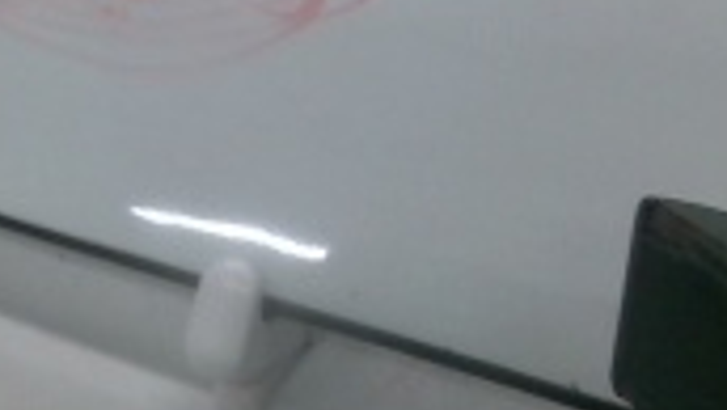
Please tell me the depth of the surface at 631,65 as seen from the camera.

Around 6.1 inches.

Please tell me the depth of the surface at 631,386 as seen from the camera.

Around 4.2 inches.

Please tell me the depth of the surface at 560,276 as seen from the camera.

Around 6.2 inches.

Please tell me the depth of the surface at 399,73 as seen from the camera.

Around 6.6 inches.

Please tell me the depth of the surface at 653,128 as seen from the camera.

Around 6.1 inches.

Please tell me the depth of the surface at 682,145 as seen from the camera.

Around 6.0 inches.

